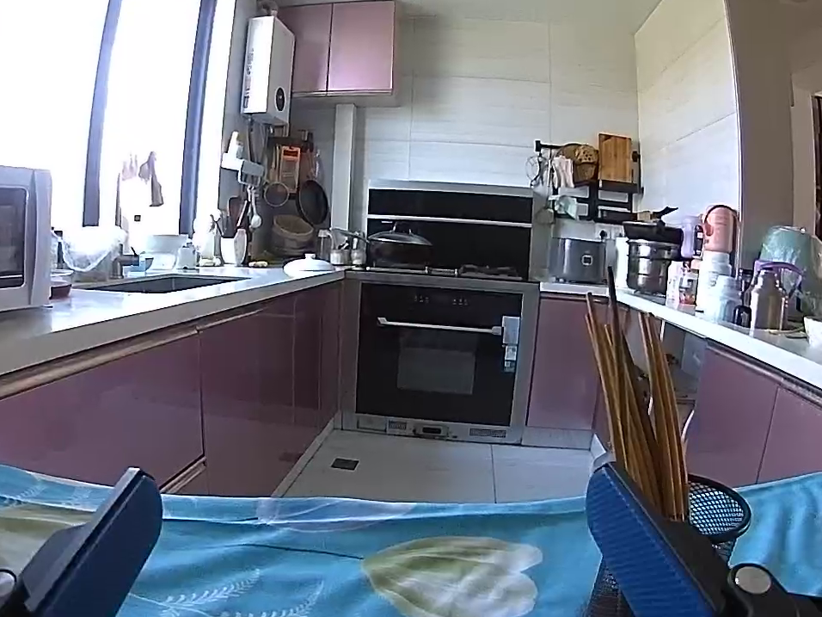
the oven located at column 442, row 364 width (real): 0.83 m
